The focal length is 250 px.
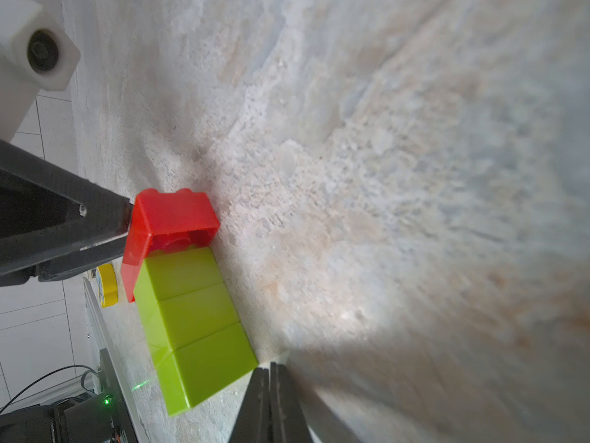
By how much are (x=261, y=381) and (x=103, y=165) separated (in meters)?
0.31

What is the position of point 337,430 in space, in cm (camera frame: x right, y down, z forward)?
(1.4, 6.3, 7.9)

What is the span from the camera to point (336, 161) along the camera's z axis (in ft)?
0.24

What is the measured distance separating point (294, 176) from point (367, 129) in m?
0.03

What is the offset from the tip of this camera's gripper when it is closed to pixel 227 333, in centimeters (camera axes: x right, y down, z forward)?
(-1.9, -1.1, 0.8)

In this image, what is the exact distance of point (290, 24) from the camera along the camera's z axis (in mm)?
78

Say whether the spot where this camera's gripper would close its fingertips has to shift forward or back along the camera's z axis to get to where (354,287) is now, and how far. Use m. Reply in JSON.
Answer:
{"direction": "back", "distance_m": 0.021}

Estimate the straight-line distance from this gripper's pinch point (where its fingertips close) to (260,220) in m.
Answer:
0.06

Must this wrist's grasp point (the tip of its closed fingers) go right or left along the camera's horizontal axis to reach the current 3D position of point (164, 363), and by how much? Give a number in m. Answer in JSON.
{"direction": "left", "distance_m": 0.043}

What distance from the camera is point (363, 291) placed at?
7.0 cm

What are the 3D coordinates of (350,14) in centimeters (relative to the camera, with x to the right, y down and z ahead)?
(1.3, -4.8, 6.6)

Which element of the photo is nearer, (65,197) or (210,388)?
(210,388)

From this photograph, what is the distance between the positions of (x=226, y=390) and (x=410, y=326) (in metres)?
0.11

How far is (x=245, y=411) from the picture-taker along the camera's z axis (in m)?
0.07

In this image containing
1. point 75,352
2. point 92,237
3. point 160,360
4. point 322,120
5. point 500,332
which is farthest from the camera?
point 75,352

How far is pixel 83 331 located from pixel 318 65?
827 millimetres

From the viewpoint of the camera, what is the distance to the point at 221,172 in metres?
0.11

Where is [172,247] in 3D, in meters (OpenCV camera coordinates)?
(-0.055, 0.011, 0.105)

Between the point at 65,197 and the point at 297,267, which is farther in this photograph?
the point at 65,197

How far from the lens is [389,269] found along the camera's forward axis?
0.07 metres

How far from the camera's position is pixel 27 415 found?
0.30 meters

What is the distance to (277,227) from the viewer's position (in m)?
0.09

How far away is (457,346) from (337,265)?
3.1 centimetres

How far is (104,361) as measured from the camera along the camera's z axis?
36.8cm

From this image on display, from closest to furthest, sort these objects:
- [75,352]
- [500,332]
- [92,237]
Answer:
1. [500,332]
2. [92,237]
3. [75,352]

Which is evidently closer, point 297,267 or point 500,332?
point 500,332

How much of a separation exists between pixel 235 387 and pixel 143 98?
0.18m
